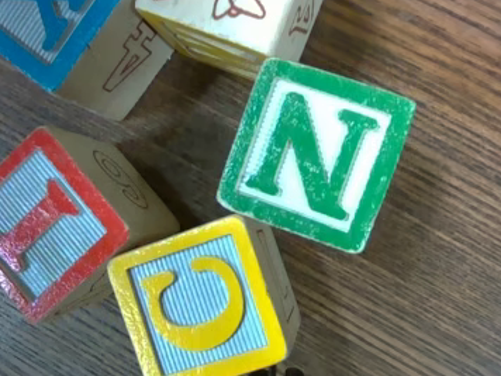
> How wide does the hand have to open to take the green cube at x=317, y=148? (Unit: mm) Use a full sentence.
The width across the green cube at x=317, y=148 works out to 29 mm.
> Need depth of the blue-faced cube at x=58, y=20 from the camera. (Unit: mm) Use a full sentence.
From the lens, the blue-faced cube at x=58, y=20 is about 89 mm away.
